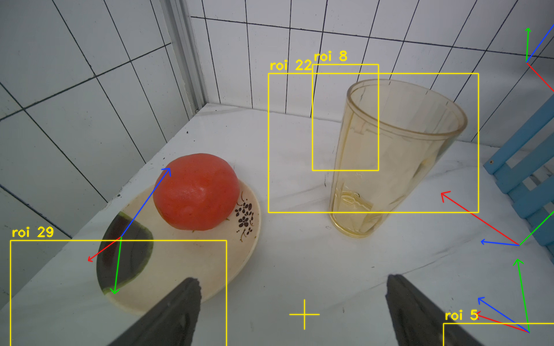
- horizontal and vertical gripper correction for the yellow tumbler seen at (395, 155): Right 74 mm and up 40 mm
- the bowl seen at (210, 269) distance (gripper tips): 115 mm
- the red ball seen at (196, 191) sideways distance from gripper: Left 76 mm
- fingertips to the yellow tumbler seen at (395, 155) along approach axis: 56 mm
